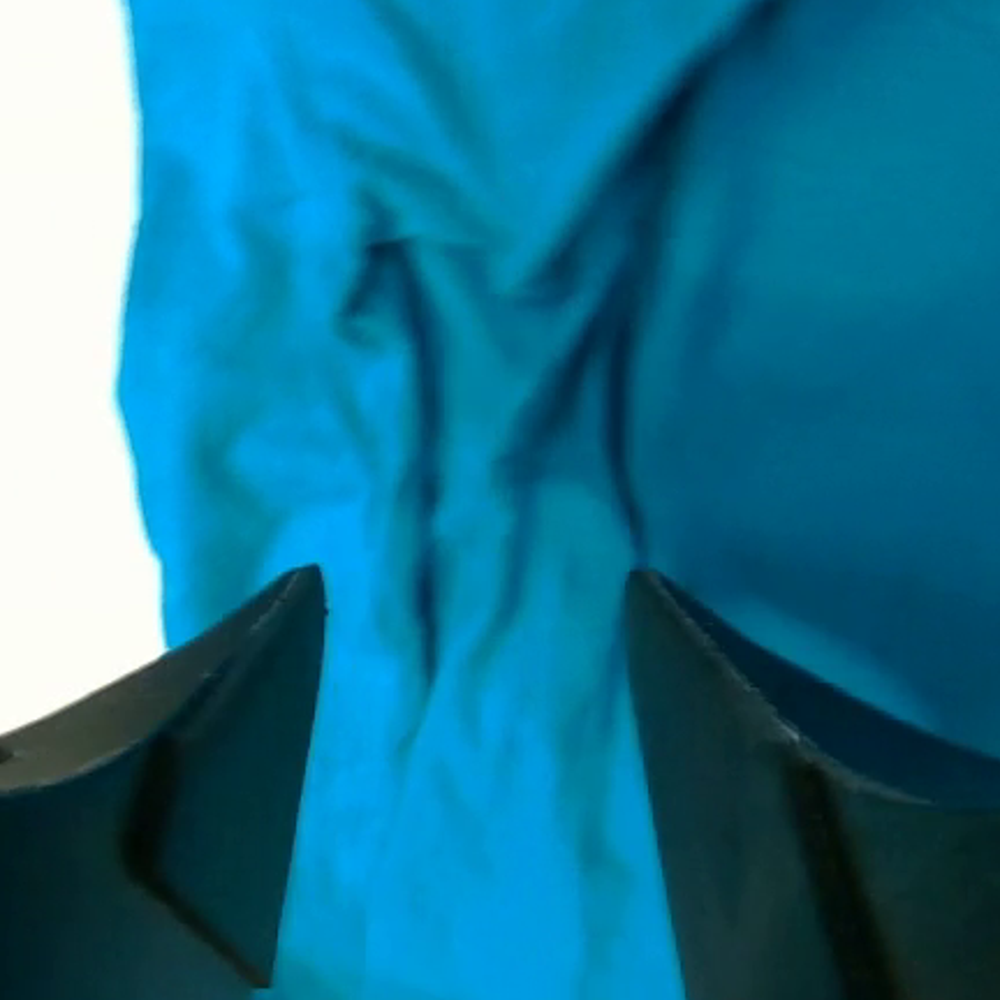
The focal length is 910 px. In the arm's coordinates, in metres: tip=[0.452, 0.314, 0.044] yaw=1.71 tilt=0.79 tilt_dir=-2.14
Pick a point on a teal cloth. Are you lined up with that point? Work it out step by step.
Teal cloth: pixel (744, 251)
Spot straight below the gripper: (567, 523)
Offset right in the picture ≈ 0.029 m
Offset up in the picture ≈ 0.053 m
Picture right, in the arm's axes = (cos(yaw), sin(yaw)) = (cos(1.71), sin(1.71)) = (-0.139, 0.990)
Picture up, in the arm's axes = (-sin(yaw), cos(yaw)) = (-0.990, -0.139)
Move = offset right × picture right + offset up × picture up = 0.029 × (-0.139, 0.990) + 0.053 × (-0.990, -0.139) = (-0.057, 0.021) m
New position = tip + move = (0.452, 0.314) + (-0.057, 0.021) = (0.395, 0.335) m
Distance to move = √((-0.057)² + 0.021²) = 0.061 m
Lined up (within 0.02 m)? 0.061 ≥ 0.02, so no
